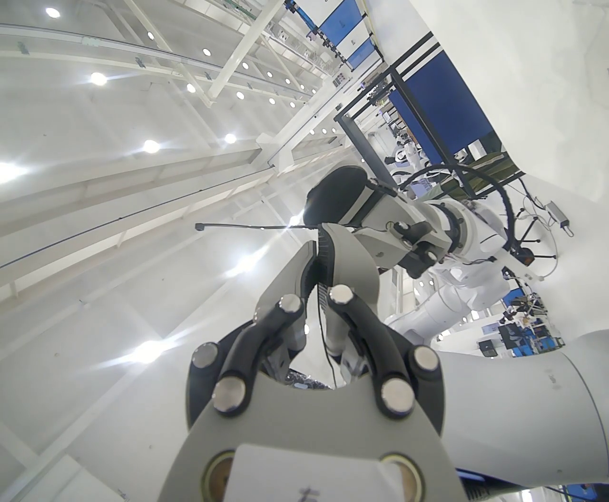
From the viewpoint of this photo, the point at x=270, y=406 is 0.2 ft away.
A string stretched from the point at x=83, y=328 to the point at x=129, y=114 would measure 10.1 ft.
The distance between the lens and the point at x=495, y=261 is 1.0 ft.
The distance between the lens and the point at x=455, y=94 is 4.4 ft.
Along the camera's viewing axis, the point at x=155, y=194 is 11.8 ft out.
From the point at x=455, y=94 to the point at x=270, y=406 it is 5.9 ft.
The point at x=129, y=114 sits 10.5 ft from the camera.
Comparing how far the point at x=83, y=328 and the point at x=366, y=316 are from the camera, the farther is the point at x=83, y=328.
